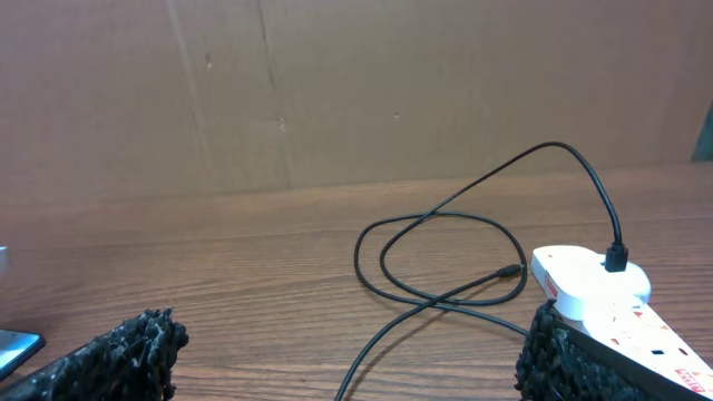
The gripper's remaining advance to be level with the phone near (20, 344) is 19 centimetres.
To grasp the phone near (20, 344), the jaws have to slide left.
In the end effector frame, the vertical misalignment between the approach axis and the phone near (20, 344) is 21 centimetres down.
